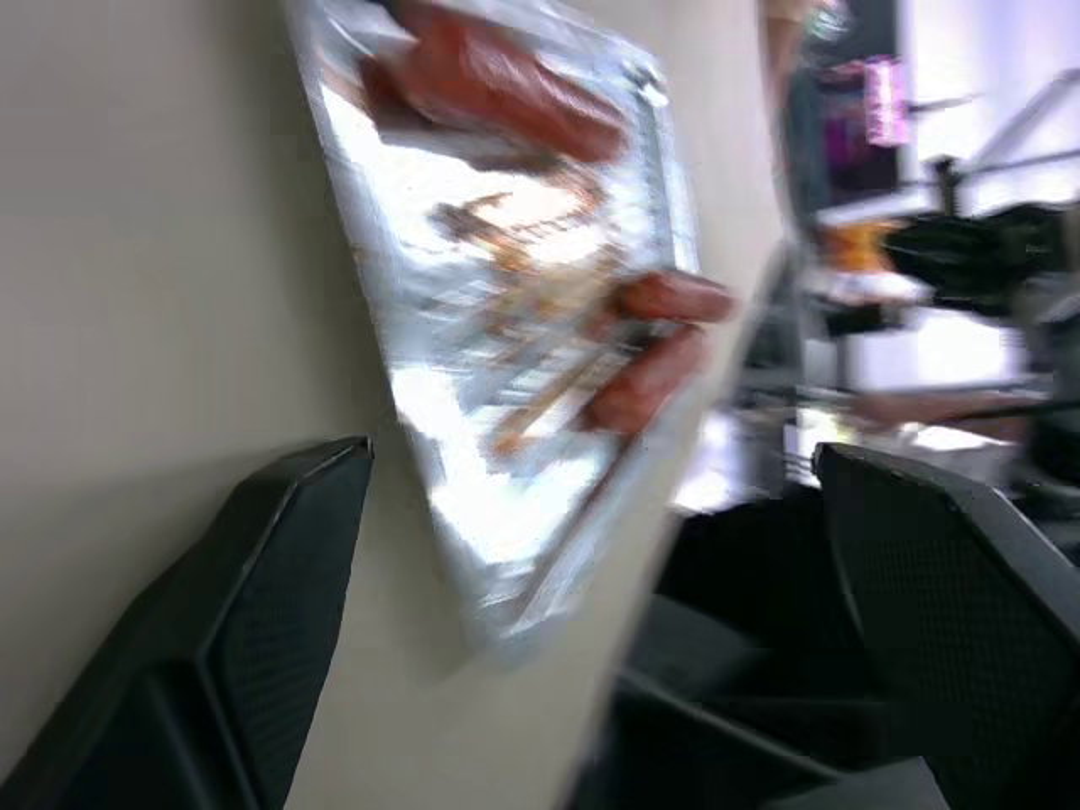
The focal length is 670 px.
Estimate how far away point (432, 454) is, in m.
0.11
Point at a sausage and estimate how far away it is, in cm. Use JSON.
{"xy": [625, 405], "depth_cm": 18.0}
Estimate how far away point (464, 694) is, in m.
0.12
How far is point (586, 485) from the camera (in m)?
0.17
